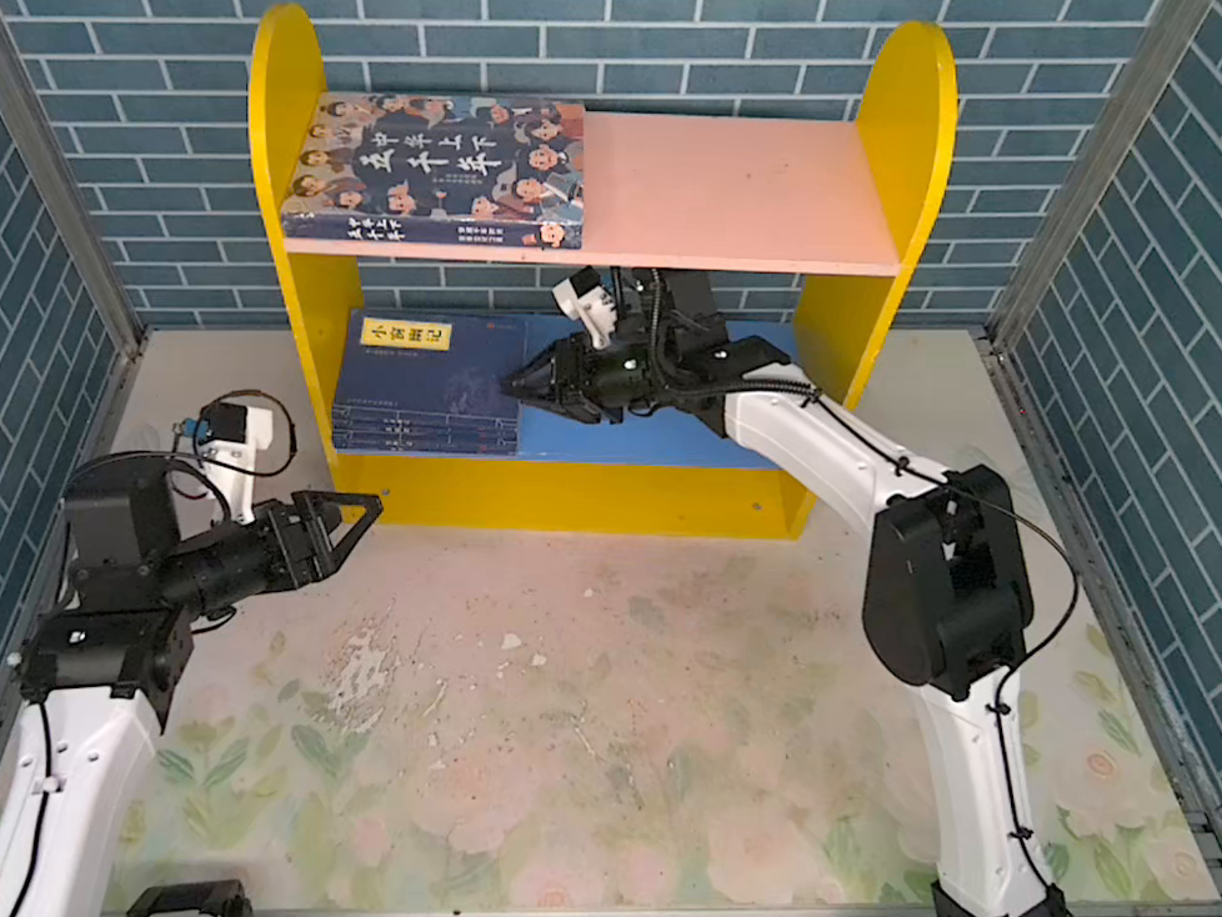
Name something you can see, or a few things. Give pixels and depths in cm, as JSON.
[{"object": "colourful illustrated thick book", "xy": [399, 169], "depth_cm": 75.7}]
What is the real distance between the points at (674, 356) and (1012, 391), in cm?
69.2
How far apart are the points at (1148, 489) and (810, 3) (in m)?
0.63
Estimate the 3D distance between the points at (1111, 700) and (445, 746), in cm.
66.4
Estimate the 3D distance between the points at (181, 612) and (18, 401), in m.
0.57
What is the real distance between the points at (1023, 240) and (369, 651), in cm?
96.1
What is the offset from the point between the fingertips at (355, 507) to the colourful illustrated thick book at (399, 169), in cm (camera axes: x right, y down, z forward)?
3.6, -27.9, -0.3
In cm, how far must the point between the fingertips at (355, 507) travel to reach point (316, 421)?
18.1
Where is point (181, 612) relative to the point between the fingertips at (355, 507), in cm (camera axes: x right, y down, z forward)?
-8.1, 5.1, -16.4
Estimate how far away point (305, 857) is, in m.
0.82
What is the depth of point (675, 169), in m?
0.81
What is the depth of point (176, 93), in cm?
102.0
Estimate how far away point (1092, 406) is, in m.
1.10
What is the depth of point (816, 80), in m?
1.00
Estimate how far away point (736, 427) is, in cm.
73.5
